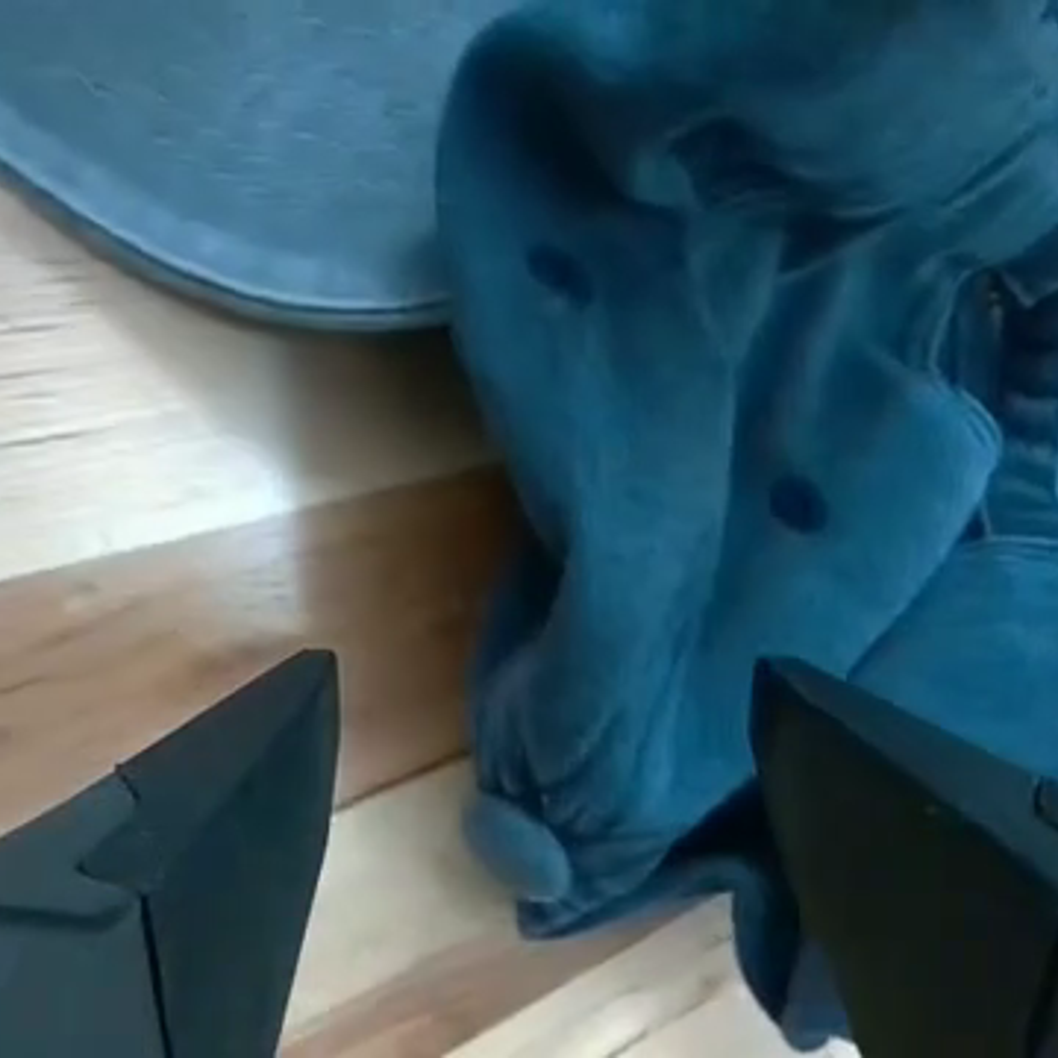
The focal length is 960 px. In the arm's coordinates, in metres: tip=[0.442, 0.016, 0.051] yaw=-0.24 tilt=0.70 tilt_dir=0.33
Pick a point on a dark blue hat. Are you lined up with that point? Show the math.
Dark blue hat: at (774, 233)
Where the gripper would land if it went straight down: (501, 690)
Error right in the image ≈ 0.044 m
Error up in the image ≈ 0.063 m
Image right, in the arm's axes = (cos(yaw), sin(yaw)) = (cos(-0.24), sin(-0.24)) = (0.971, -0.238)
Image up, in the arm's axes = (-sin(yaw), cos(yaw)) = (0.238, 0.971)
Move = error right * image right + error up * image up = 0.044 * (0.971, -0.238) + 0.063 * (0.238, 0.971) = (0.058, 0.051) m
Target = tip + move = (0.442, 0.016) + (0.058, 0.051) = (0.500, 0.067) m
Length of the move = sqrt(0.058^2 + 0.051^2) = 0.077 m
Lined up (within 0.02 m)? 0.077 >= 0.02, so no
